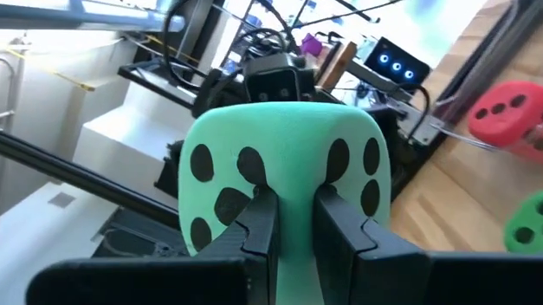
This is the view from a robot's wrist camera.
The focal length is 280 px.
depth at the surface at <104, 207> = 3.80 m
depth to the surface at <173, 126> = 4.44 m
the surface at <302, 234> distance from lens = 0.10 m
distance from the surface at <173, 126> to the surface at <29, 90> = 1.80 m
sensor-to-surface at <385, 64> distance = 2.03 m
